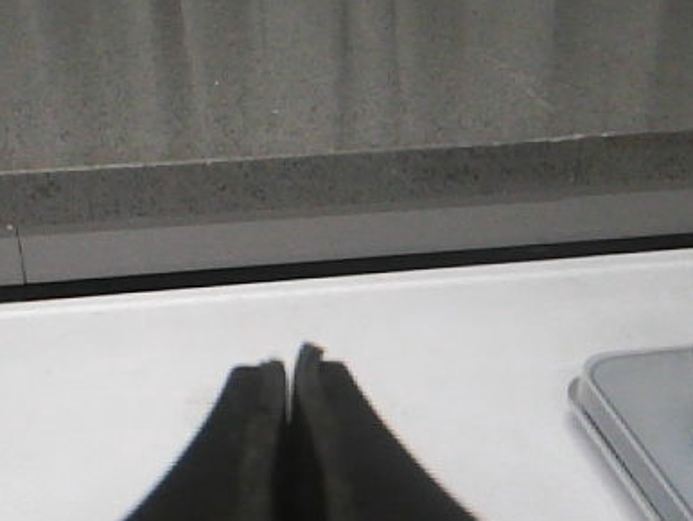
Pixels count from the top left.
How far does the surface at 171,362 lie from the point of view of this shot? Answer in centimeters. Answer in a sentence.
Relative to the camera, the surface at 171,362 sits at a depth of 52.6 centimeters.
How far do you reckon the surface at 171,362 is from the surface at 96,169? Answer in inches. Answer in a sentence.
The distance separating the surface at 171,362 and the surface at 96,169 is roughly 5.1 inches.
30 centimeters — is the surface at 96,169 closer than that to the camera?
No.
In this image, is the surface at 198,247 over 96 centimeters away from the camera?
No.
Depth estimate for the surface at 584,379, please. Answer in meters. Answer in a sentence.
Measured from the camera, the surface at 584,379 is 0.466 meters away.
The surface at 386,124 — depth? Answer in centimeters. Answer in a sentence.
Relative to the camera, the surface at 386,124 sits at a depth of 61.4 centimeters.
